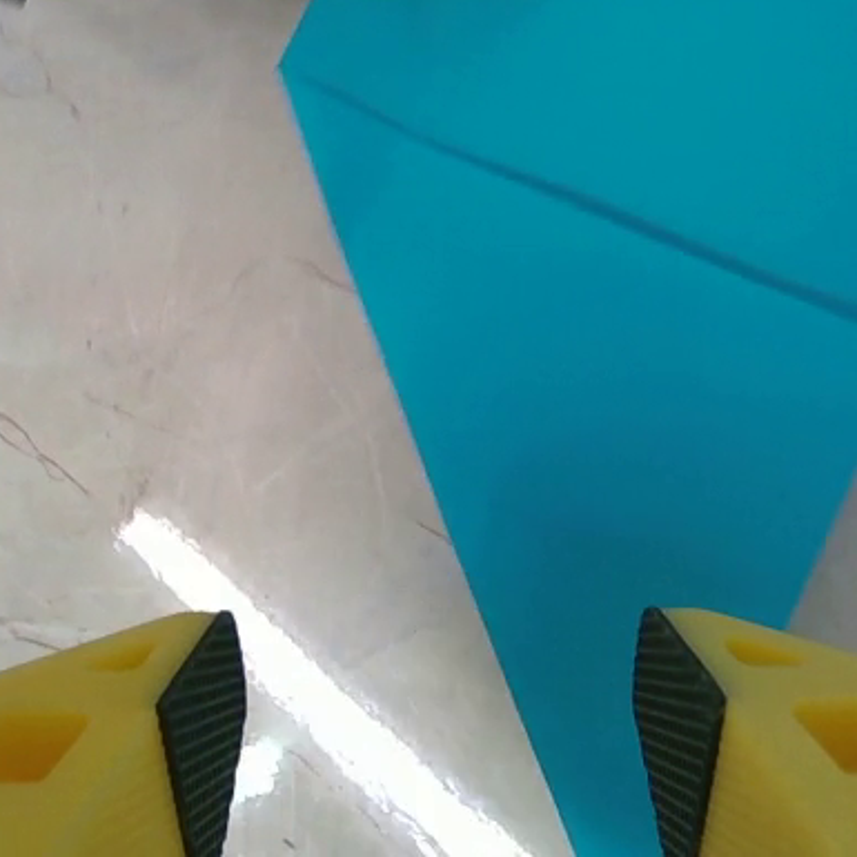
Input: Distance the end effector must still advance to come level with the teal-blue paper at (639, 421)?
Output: roughly 4.4 cm
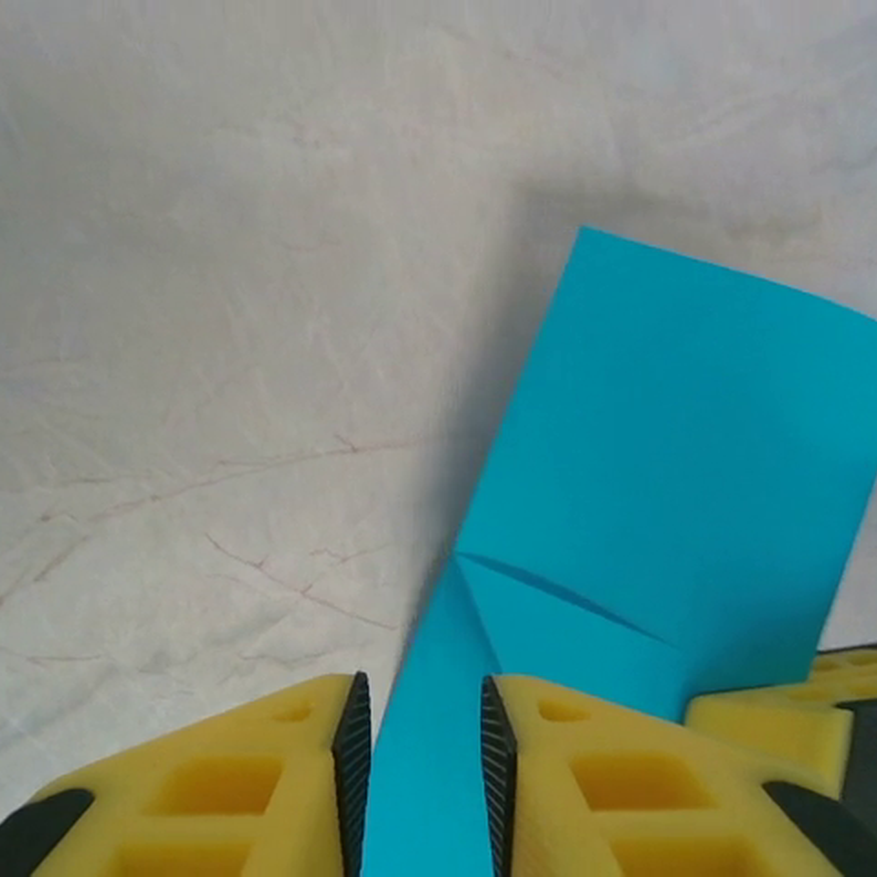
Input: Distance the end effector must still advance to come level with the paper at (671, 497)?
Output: roughly 9.5 cm
